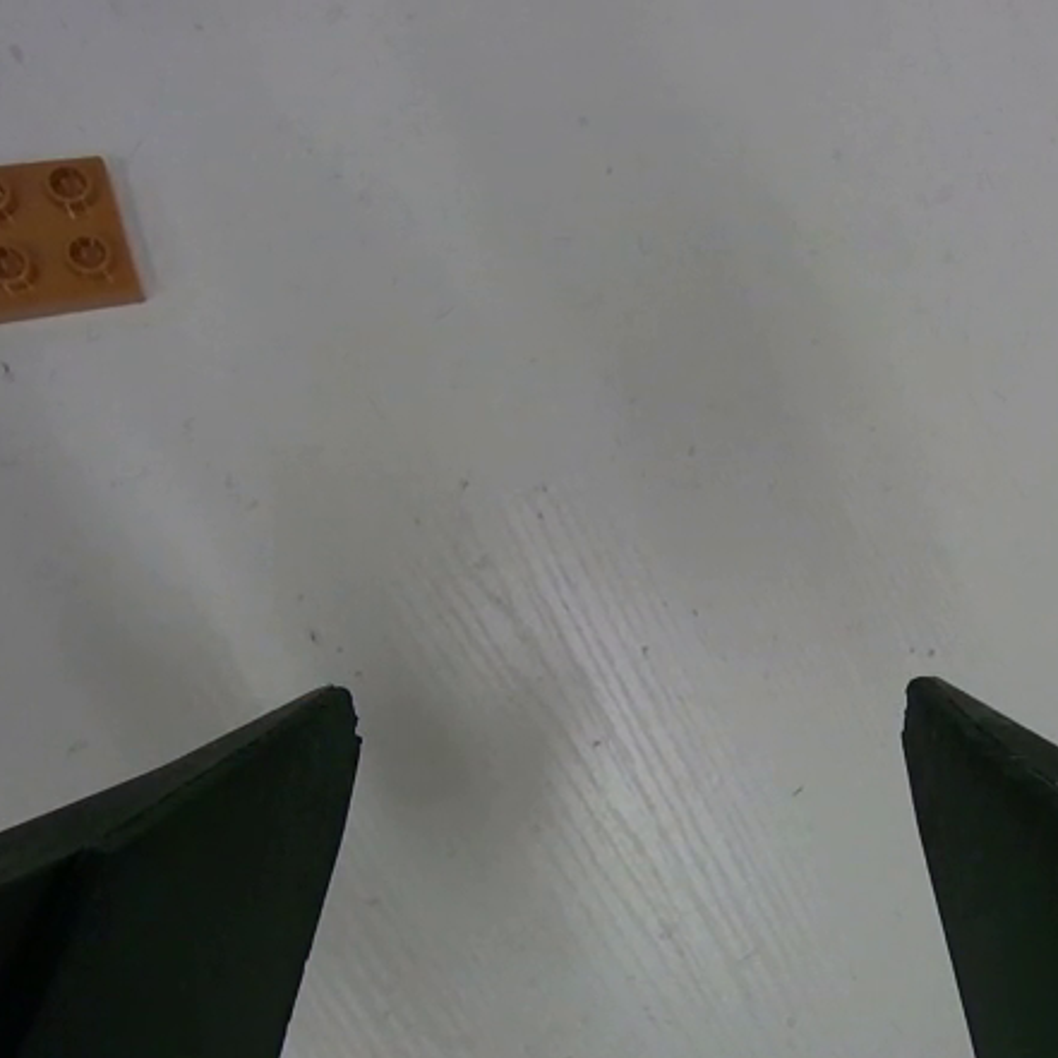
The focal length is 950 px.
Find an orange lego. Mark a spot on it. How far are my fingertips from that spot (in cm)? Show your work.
Where the fingertips would meet: pixel (629, 705), depth ≈ 14.9 cm
Orange lego: pixel (15, 241), depth ≈ 20.8 cm
Forward = object depth − fingertip depth = 20.8 − 14.9 = 5.9 cm
Right of the fingertips ≈ -13.8 cm
Down from the fingertips ≈ -9.5 cm
Distance = √(forward² + right² + down²) = √(5.9² + (-13.8)² + (-9.5)²) = 17.8 cm
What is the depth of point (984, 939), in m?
0.112
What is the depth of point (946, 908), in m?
0.128
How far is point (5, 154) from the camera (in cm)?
21.5
